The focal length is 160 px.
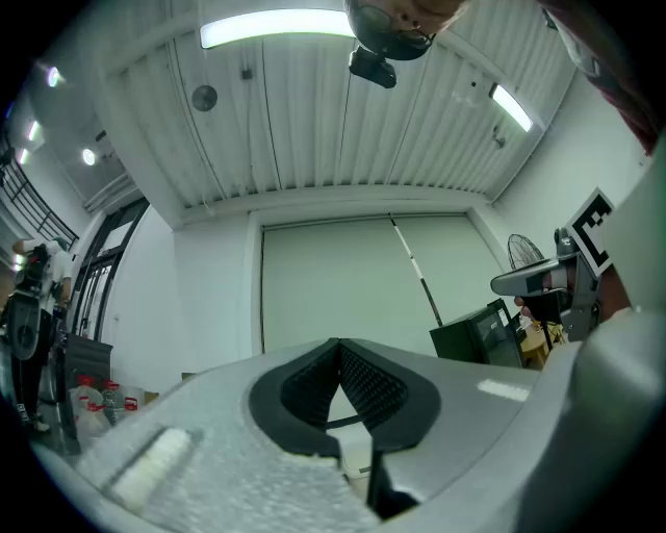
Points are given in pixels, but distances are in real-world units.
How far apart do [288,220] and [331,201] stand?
1.857 feet

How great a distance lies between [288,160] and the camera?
4.889ft

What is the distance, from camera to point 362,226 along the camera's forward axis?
76.49 inches

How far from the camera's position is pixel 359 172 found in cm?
178.6

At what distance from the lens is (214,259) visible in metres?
1.36

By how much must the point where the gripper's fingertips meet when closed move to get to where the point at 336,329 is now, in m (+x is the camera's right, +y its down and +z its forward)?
(0.005, 0.531, 1.227)

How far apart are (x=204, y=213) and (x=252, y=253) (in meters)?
0.94

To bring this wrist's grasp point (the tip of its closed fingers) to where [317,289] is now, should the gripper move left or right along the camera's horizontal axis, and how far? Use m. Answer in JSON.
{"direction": "left", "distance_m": 0.175}

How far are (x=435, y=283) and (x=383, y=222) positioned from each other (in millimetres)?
1017

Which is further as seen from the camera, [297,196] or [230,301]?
[297,196]

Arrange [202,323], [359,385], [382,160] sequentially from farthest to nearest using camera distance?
[382,160], [202,323], [359,385]

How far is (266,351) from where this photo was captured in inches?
46.97

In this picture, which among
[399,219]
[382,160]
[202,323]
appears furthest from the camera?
[399,219]

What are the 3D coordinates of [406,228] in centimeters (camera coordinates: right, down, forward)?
(96.7, -48.4, 199.8)

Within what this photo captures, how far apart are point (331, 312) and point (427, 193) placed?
219.0 cm

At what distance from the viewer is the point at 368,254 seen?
1.74 m

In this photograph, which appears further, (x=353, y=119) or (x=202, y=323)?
(x=353, y=119)

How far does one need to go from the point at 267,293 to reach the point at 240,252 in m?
0.49

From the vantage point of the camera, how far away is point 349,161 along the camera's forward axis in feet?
5.39

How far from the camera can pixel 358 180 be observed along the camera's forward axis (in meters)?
1.88

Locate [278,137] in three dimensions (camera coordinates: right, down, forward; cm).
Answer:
(-55.8, -124.2, 124.8)

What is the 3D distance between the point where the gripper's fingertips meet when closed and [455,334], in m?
0.98

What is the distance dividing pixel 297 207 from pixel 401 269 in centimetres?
138.7

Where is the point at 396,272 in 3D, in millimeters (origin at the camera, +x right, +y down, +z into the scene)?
(682, 91, 1661)

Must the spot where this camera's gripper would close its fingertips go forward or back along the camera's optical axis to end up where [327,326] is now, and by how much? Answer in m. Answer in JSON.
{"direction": "forward", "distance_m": 1.234}

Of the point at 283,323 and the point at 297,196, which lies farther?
the point at 297,196

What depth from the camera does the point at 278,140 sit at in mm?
1264
